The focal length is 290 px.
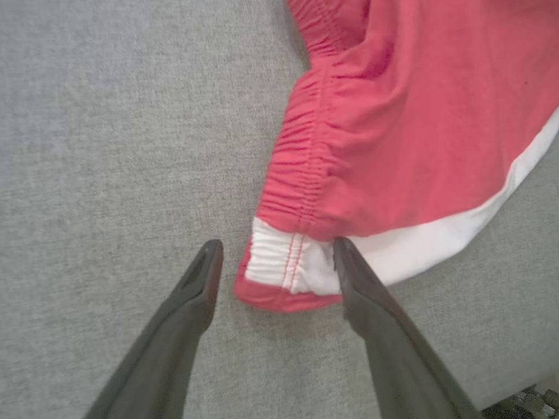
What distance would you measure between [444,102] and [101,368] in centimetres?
18.0

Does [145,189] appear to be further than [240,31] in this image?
No

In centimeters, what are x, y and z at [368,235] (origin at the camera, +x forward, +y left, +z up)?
(11.1, -3.5, -1.0)

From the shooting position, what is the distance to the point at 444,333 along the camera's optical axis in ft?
0.46

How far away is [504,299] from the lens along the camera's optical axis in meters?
0.15

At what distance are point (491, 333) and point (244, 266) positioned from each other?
147 millimetres

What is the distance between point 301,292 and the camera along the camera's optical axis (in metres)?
0.10

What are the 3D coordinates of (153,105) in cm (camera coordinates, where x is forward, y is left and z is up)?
(12.4, 5.5, 4.5)

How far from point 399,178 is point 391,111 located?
0.03 metres

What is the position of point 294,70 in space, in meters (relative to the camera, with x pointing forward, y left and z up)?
(0.145, -0.008, 0.070)

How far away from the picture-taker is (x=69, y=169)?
11.0 centimetres

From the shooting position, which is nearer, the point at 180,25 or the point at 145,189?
the point at 145,189

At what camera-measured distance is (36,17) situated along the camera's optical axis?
0.12 m

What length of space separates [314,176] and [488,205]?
0.10m

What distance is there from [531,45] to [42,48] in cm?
25.6

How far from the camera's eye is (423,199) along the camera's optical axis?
0.412 feet

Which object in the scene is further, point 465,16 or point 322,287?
point 465,16

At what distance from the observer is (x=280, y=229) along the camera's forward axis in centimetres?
9.1

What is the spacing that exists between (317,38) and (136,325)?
0.15m

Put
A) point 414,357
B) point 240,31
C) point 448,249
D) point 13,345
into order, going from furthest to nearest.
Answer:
point 240,31, point 448,249, point 13,345, point 414,357

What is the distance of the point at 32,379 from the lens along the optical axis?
0.09 metres

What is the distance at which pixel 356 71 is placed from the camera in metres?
0.10

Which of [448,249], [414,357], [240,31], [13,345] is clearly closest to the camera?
[414,357]
